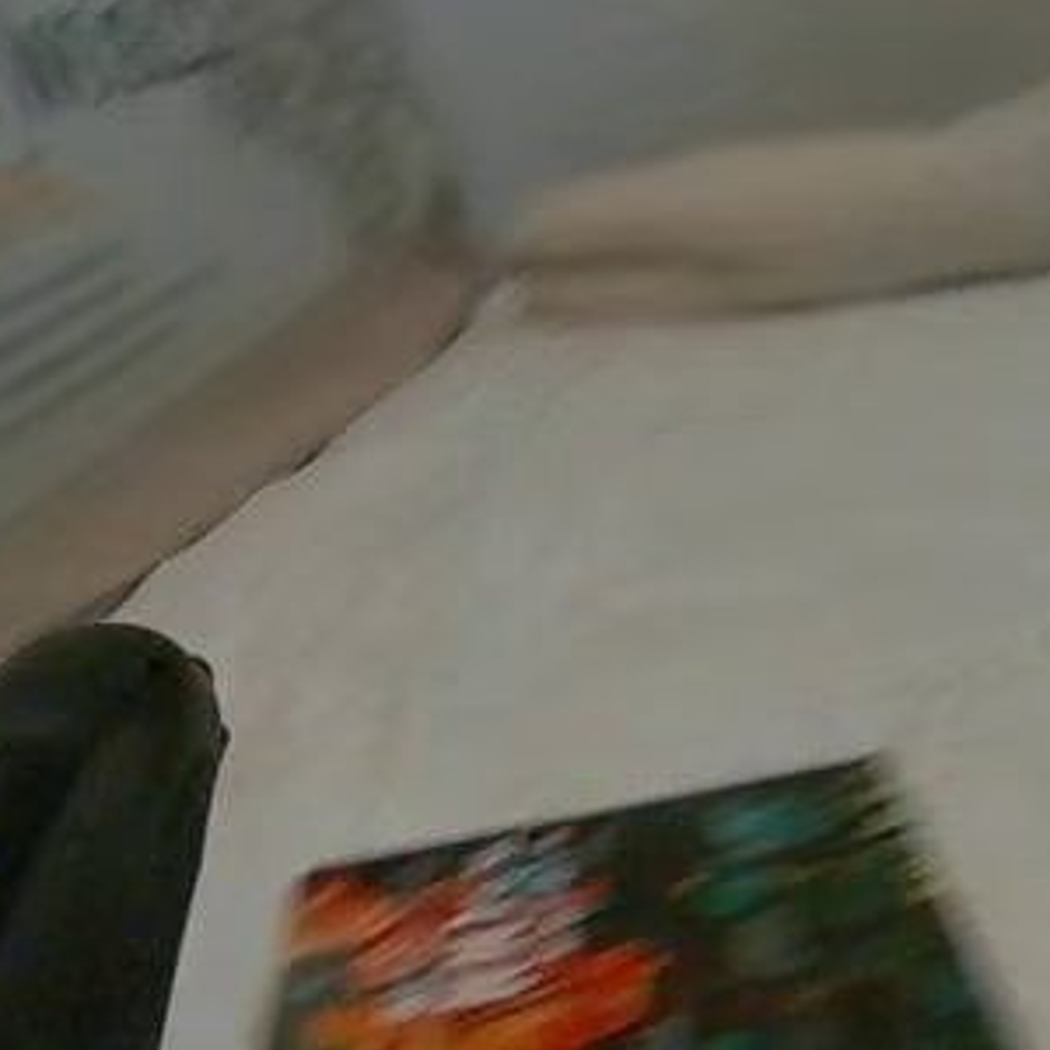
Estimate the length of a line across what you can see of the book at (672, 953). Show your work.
True size ≈ 20.0 cm
Opposite edges: (270, 1023), (946, 907)
Apparent size = √((946 − 270)² + (1023 − 907)²) = 686 px
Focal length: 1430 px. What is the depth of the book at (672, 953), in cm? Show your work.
Depth = focal length × true size / apparent size = 1430 × 20.0 / 686 = 41.7 cm
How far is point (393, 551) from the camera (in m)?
0.78
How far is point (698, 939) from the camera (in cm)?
41.5
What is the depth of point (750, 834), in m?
0.46
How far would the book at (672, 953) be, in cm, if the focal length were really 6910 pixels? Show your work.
Depth = focal length × true size / apparent size = 6910 × 20.0 / 686 = 201.5 cm
